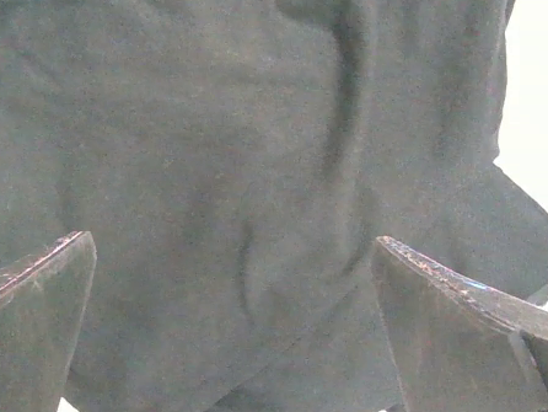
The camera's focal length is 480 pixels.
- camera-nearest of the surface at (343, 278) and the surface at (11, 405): The surface at (11, 405).
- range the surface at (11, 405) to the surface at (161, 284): 0.132 meters.
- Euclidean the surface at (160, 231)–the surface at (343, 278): 0.093 meters.
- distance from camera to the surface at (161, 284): 0.226 meters.
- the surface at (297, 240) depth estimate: 0.240 meters.
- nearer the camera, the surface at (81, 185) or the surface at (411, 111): The surface at (81, 185).
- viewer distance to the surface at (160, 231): 0.223 meters.
